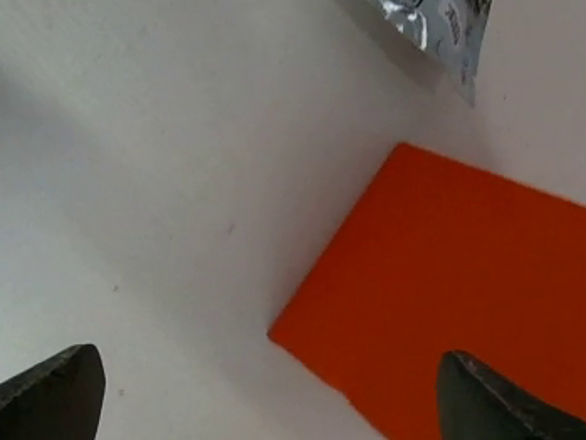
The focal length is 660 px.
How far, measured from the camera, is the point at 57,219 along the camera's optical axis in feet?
0.761

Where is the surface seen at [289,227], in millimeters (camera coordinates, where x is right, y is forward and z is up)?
(-1, 292, -4)

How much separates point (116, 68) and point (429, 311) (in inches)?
5.71

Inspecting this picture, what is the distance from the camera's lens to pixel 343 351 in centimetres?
27.0

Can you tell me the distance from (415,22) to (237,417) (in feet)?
0.625

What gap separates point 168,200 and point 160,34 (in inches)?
2.36

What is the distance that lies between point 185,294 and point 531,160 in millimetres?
216

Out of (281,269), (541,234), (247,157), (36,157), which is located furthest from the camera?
(281,269)

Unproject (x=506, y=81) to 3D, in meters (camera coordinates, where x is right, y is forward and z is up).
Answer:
(0.108, 0.342, 0.070)

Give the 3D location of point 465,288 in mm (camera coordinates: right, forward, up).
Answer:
(66, 252, -26)

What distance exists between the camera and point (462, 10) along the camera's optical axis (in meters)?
0.268

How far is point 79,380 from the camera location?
5.26 inches

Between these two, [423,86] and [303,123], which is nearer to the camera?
[303,123]

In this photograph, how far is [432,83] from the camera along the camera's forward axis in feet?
1.032

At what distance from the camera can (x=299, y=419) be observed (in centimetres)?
33.4

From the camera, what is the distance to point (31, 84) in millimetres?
215

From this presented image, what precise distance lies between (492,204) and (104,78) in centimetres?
15.3

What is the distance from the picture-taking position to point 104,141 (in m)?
0.233

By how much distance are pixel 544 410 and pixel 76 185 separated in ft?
0.587

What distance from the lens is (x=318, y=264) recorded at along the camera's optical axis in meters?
0.305

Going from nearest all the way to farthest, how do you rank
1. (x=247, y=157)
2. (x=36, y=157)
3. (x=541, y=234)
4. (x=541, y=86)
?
(x=36, y=157)
(x=541, y=234)
(x=247, y=157)
(x=541, y=86)

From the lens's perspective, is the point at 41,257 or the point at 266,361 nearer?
the point at 41,257

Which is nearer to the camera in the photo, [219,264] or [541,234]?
[541,234]
